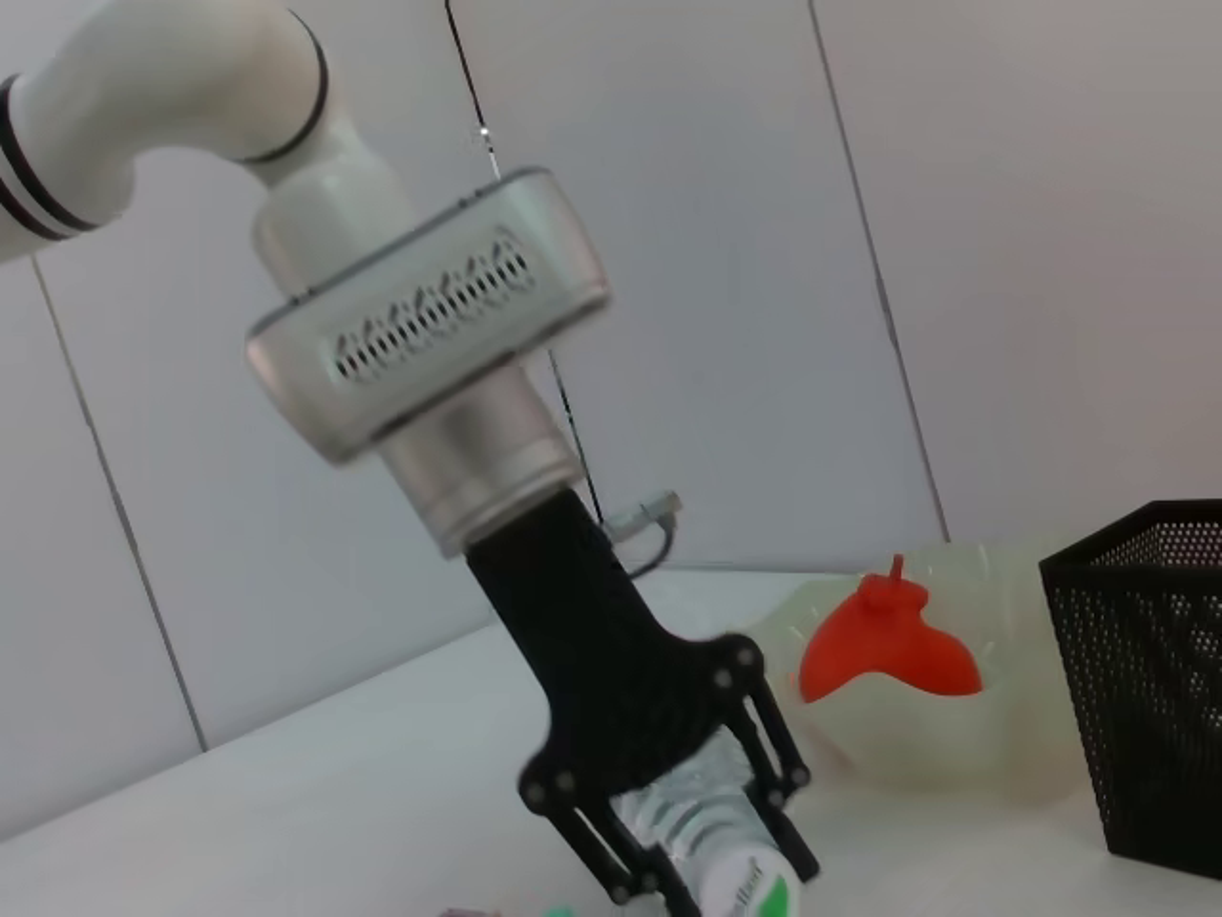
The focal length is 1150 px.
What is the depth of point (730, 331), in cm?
89.9
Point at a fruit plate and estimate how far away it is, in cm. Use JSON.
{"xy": [955, 736], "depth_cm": 47.5}
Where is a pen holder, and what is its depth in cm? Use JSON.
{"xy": [1146, 688], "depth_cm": 37.9}
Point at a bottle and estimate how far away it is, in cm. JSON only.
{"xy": [728, 881], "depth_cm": 38.8}
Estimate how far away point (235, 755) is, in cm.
86.6
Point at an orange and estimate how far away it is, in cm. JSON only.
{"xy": [888, 642], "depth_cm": 55.1}
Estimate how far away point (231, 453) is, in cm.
93.4
